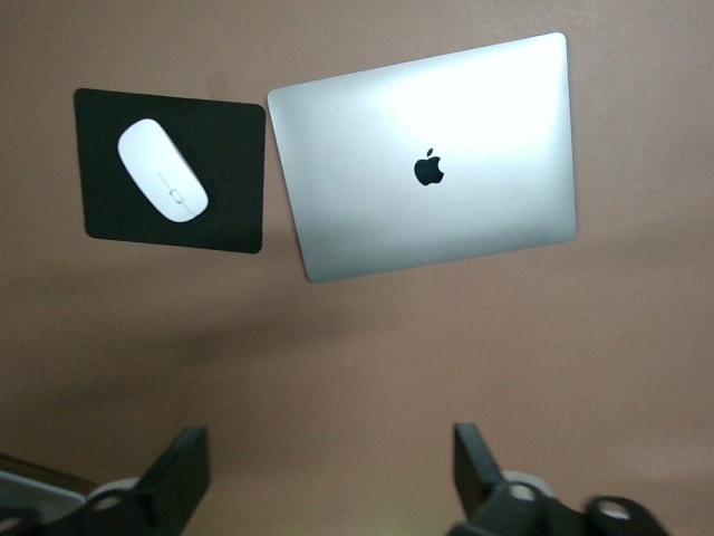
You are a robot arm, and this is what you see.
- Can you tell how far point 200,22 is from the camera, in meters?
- 0.432 m.
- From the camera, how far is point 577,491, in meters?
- 0.574 m.
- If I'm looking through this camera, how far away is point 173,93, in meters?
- 0.452 m.
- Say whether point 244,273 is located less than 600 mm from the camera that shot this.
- Yes.
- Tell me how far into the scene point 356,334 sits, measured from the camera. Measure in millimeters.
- 521 mm.
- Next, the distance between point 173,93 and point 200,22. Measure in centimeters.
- 7.5 cm.
